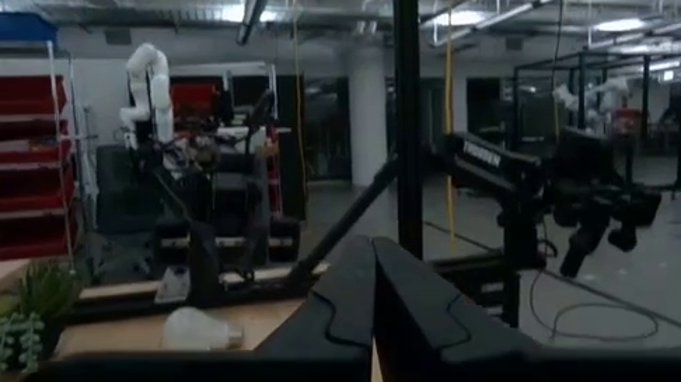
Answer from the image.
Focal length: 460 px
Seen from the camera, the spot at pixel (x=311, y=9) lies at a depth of four hundred sixty centimetres.
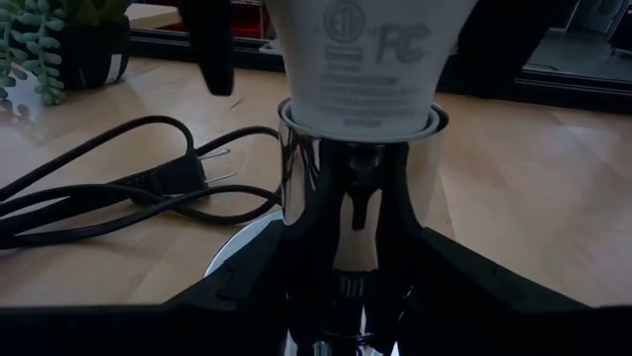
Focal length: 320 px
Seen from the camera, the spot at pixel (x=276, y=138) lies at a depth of twenty-four centimetres.
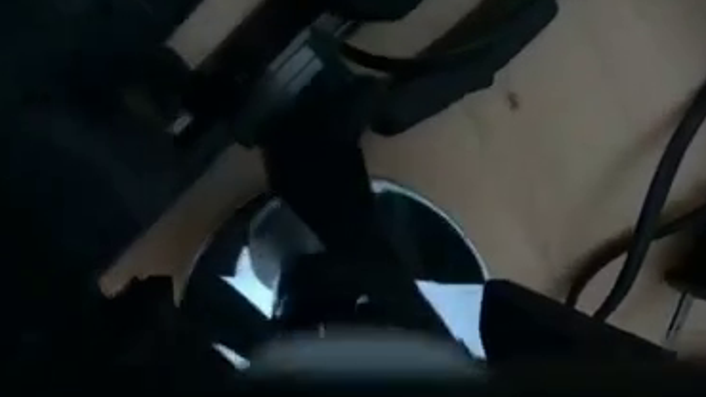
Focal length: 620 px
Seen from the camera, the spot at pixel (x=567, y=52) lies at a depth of twenty-one centimetres.
